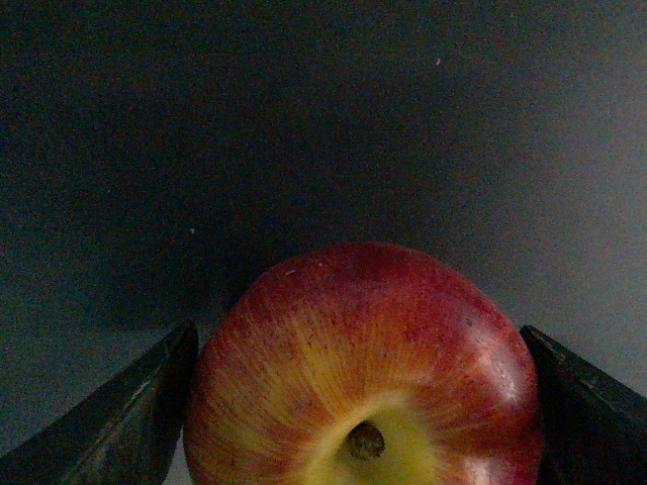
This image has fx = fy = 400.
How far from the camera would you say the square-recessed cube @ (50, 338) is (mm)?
square-recessed cube not visible

Need depth of the spot at pixel (523, 125) from the camera. [mm]
around 125 millimetres

Locate the apple with one point.
(364, 344)

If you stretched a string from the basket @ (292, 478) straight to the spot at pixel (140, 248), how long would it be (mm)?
not in the image

